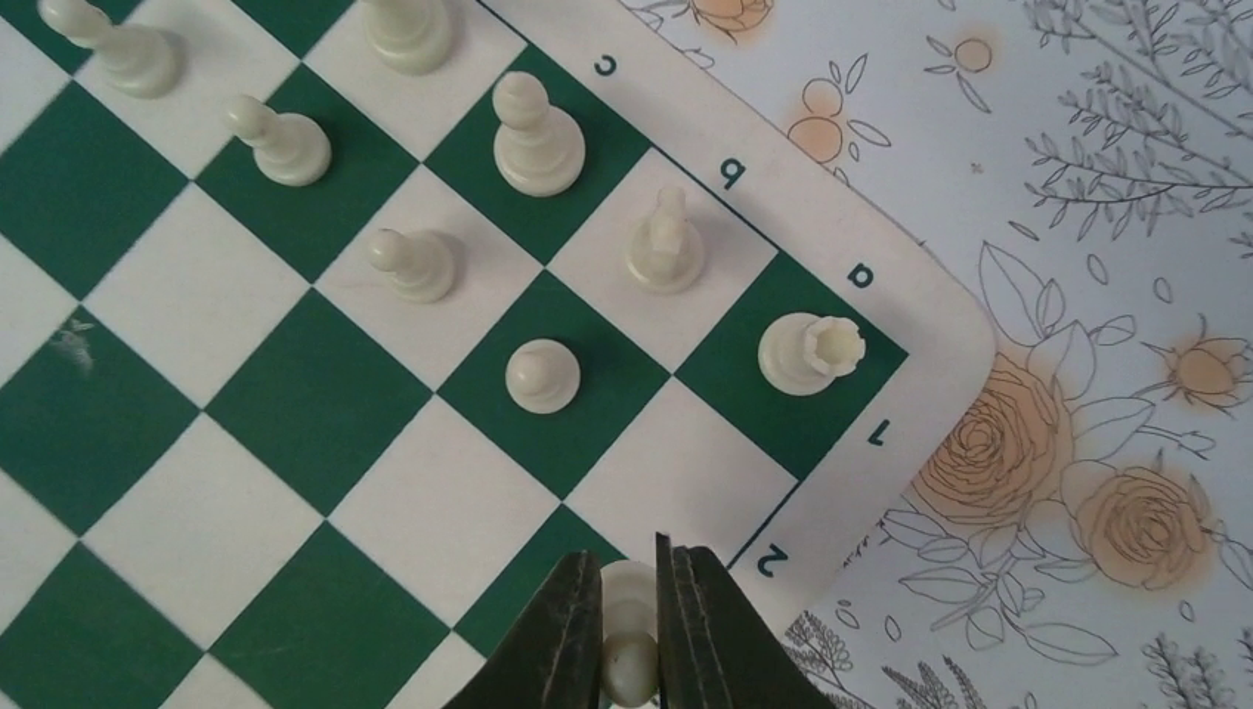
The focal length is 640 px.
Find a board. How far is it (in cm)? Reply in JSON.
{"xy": [297, 510], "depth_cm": 13.9}
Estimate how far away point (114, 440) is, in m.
0.139
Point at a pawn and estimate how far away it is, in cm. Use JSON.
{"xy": [288, 144], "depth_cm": 13.3}
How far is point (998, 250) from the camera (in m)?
0.144
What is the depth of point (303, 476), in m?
0.139
